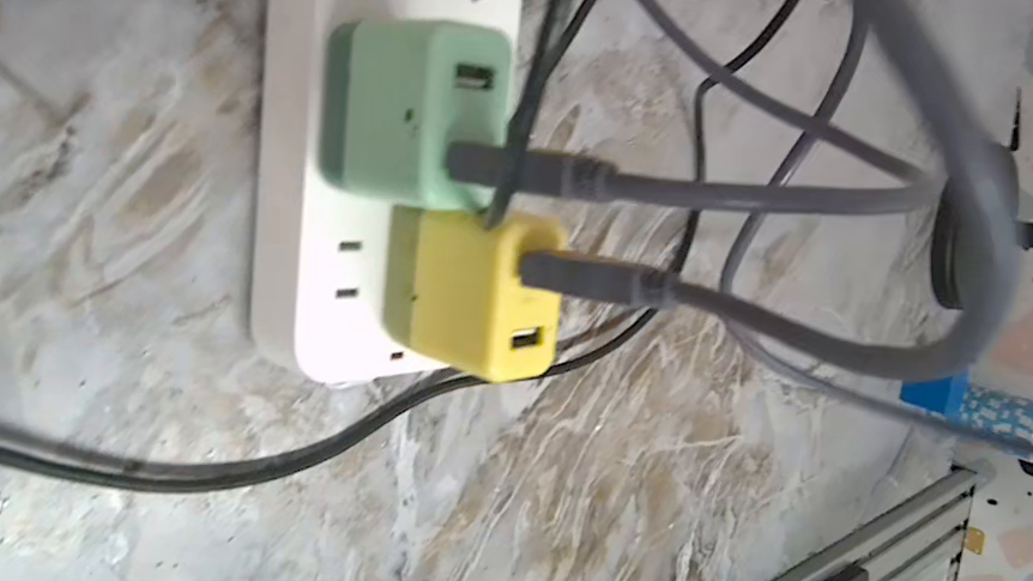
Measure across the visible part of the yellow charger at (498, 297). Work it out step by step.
True size ~ 5.1 cm
Opposite edges: (385, 292), (561, 301)
Size in the image = sqrt((561 - 385)**2 + (301 - 292)**2) = 176 px
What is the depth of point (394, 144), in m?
0.191
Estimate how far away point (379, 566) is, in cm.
29.5
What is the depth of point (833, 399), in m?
0.508
